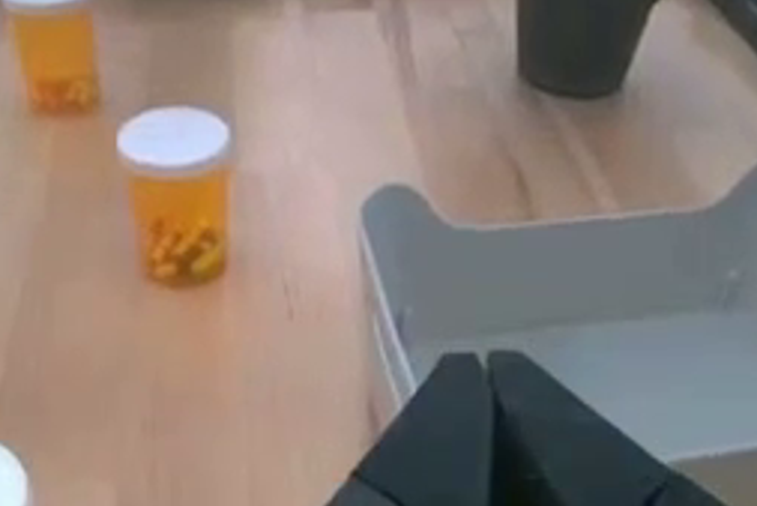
[INFO] the pill bottle located at (178, 139) width, estimated: 39 millimetres.
[INFO] length of the pill bottle located at (178, 139): 75 millimetres.
[INFO] Distance (the tray located at (701, 318), the pill bottle located at (178, 139)): 235 millimetres.
